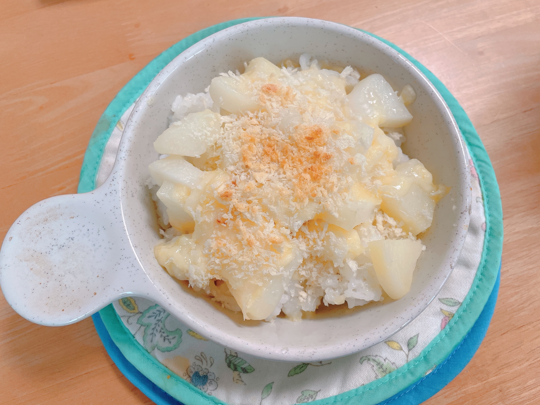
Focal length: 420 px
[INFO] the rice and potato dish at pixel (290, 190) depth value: 17.8cm
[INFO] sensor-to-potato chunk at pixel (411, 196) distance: 19.4cm
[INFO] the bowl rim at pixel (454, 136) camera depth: 19.1cm
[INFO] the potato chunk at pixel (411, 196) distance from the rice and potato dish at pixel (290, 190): 5.9cm
